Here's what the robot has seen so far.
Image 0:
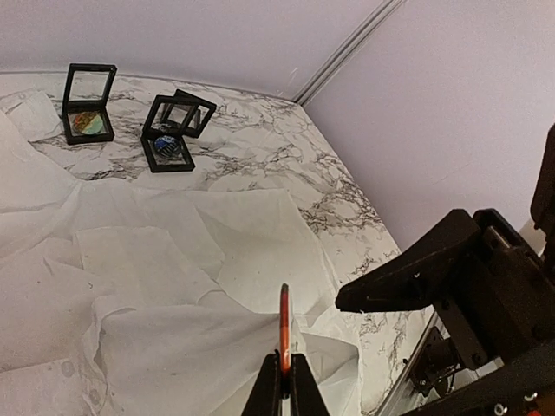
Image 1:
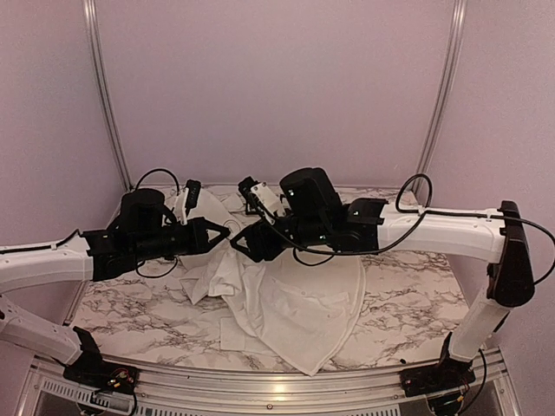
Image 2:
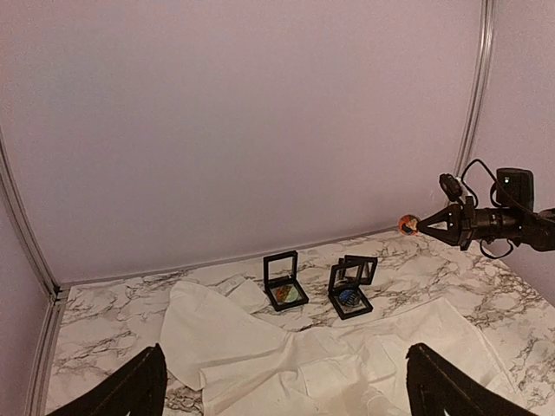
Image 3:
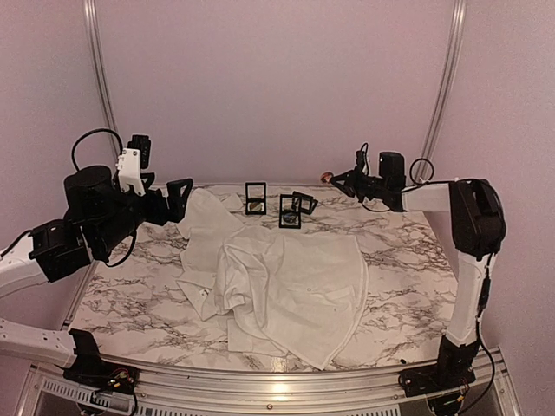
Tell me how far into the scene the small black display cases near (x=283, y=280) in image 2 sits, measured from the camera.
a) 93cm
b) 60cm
b
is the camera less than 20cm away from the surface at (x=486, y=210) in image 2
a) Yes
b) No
b
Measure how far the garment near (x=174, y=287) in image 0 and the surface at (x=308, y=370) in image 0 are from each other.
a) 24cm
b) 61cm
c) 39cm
a
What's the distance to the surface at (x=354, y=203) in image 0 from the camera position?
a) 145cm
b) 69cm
b
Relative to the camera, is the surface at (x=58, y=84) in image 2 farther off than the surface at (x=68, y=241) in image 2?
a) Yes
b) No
b
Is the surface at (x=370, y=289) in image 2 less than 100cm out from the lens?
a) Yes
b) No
a
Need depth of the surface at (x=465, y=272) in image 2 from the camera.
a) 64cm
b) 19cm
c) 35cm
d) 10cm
a
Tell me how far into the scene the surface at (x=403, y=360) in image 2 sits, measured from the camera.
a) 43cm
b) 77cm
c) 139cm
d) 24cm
a
